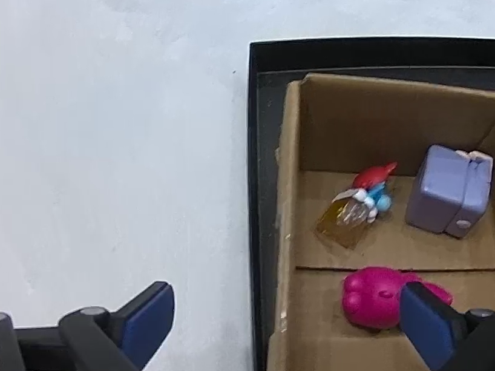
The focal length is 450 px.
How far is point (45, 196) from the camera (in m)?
0.322
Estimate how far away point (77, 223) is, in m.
0.311
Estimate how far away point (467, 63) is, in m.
0.360
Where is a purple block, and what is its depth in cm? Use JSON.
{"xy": [442, 175], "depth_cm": 26.3}
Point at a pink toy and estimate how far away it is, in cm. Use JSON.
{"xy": [371, 290], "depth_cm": 24.4}
